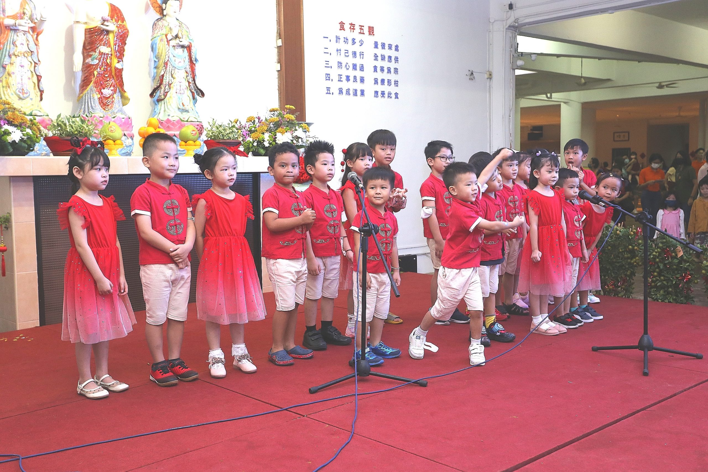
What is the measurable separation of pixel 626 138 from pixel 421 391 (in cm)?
1981

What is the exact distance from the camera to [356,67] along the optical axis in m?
6.96

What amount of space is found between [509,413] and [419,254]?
5.02m

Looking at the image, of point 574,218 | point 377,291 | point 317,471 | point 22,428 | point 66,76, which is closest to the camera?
point 317,471

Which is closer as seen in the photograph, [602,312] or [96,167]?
[96,167]

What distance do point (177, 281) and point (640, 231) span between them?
4.40 m

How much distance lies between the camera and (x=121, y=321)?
289 centimetres

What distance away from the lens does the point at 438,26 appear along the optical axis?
25.6 ft

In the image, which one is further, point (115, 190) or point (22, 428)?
point (115, 190)

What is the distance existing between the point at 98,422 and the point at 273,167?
4.91ft

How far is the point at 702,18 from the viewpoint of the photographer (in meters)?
10.6

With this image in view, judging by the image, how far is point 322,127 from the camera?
6.68 metres

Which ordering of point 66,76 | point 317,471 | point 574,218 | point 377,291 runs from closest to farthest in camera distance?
point 317,471 < point 377,291 < point 574,218 < point 66,76

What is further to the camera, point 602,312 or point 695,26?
point 695,26

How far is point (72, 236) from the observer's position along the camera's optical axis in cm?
282

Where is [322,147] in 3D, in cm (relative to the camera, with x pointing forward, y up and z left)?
(349, 49, 18)

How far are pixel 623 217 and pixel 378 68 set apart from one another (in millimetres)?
3246

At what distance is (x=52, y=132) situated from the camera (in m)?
4.61

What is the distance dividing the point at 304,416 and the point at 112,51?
149 inches

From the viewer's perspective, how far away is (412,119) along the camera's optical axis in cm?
752

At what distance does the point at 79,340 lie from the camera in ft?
9.25

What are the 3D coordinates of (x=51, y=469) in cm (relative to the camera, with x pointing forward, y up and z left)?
(213, -78, 101)

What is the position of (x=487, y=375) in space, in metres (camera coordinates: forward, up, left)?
(3.09, -0.68, -0.65)
